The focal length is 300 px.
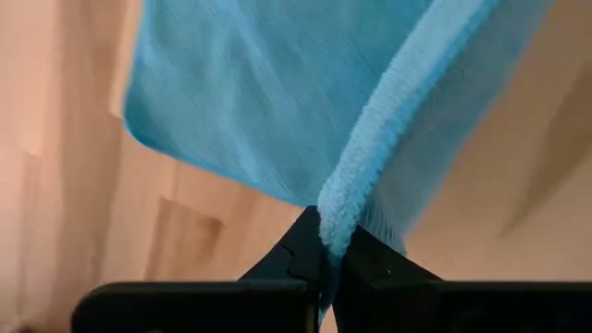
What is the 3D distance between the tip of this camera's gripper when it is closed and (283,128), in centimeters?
7.1

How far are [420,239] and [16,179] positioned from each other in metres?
0.271

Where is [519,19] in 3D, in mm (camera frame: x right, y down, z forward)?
(99, -67, 133)

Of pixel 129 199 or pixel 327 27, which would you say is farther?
pixel 129 199

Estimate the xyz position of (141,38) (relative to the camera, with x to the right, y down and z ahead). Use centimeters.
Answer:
(-8.7, -7.2, 16.4)

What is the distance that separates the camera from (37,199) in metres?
0.208

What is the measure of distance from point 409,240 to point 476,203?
4.1 centimetres

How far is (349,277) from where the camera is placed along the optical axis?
0.070 m

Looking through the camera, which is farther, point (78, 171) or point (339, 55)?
point (78, 171)

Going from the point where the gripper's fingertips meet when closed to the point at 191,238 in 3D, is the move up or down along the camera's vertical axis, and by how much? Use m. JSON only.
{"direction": "down", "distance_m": 0.026}

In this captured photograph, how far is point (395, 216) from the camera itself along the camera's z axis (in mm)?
166

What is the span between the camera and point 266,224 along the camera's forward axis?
0.183m

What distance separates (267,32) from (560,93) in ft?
0.468

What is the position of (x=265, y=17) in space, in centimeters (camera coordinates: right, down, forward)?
(-1.6, -7.6, 15.0)

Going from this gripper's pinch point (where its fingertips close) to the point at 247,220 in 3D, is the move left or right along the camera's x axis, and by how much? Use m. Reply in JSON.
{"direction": "left", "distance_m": 0.041}

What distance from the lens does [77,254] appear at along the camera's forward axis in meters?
0.216

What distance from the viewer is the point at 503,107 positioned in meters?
0.144

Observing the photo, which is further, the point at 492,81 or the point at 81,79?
the point at 81,79

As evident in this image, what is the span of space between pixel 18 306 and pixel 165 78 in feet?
0.767

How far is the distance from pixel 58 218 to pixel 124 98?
0.107 m

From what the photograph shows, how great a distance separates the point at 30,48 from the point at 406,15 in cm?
21.5

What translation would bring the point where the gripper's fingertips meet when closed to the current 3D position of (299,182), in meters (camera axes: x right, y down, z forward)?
(-0.010, -0.011, 0.062)

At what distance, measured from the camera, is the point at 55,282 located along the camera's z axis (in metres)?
0.227

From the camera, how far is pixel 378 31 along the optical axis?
143 millimetres

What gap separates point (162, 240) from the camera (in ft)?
0.654

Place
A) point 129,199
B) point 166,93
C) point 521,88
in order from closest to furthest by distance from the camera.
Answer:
point 521,88, point 166,93, point 129,199

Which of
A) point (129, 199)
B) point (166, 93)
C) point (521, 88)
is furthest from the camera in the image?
point (129, 199)
